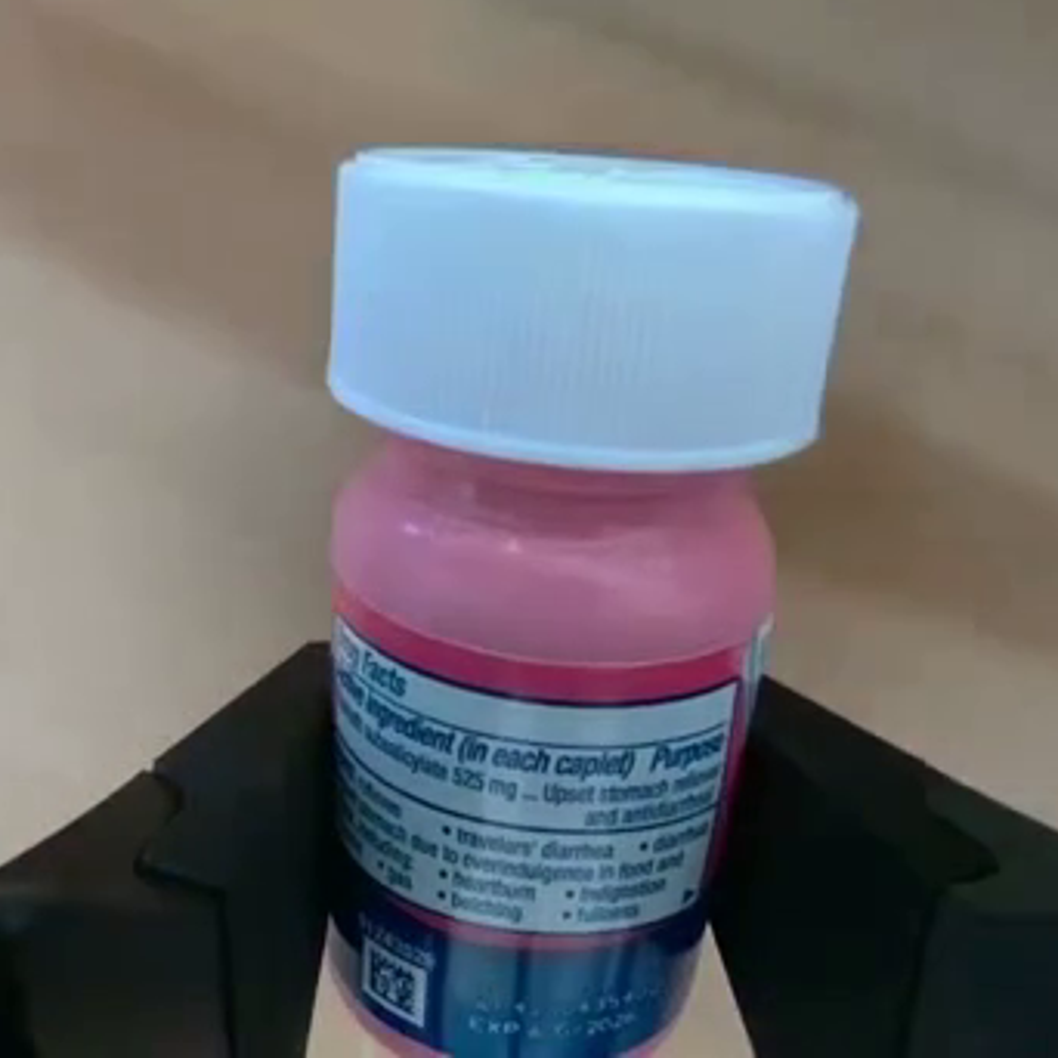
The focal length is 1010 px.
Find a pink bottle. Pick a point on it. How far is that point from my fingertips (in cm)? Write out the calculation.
Where the fingertips would meet: pixel (519, 677), depth ≈ 10.9 cm
Pink bottle: pixel (592, 298), depth ≈ 6.4 cm
Forward = object depth − fingertip depth = 6.4 − 10.9 = -4.5 cm
Right of the fingertips ≈ 0.0 cm
Down from the fingertips ≈ -3.2 cm
Total distance = √(forward² + right² + down²) = √((-4.5)² + 0.0² + (-3.2)²) = 5.5 cm
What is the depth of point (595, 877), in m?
0.075
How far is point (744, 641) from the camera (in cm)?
7.5
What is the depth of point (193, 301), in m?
0.121
